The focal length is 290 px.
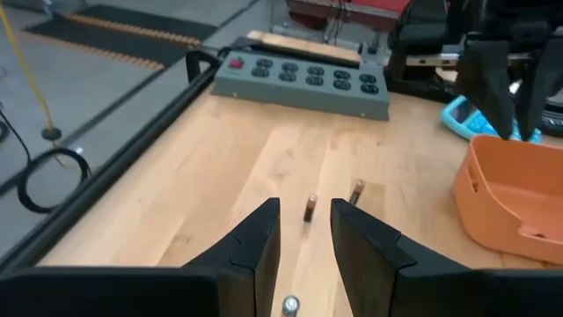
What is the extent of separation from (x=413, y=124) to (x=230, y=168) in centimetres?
34.5

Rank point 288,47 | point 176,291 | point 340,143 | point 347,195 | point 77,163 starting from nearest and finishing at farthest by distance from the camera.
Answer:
point 176,291
point 347,195
point 340,143
point 288,47
point 77,163

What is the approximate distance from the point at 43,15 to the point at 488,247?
390.2 centimetres

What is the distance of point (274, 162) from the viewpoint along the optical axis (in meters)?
0.422

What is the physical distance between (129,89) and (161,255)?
6.684 feet

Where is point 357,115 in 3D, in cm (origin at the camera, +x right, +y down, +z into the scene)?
(13.6, -8.4, 52.5)

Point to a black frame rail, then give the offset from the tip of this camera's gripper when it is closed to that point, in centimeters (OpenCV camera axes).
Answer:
(115, 176), offset (-22.9, 0.1, 25.8)

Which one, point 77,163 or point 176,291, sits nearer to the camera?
point 176,291

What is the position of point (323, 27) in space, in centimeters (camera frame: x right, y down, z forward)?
(37.7, -127.9, 271.9)

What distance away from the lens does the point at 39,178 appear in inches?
52.49

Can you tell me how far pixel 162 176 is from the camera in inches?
15.12

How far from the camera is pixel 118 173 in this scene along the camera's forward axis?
37.2cm

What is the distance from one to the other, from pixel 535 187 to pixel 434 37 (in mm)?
318

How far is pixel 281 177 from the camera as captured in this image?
0.403 m

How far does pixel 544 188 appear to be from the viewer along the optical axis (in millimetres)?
405

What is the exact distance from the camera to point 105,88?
6.502ft

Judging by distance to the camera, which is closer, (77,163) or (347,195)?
(347,195)

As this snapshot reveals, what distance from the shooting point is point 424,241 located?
0.346 metres
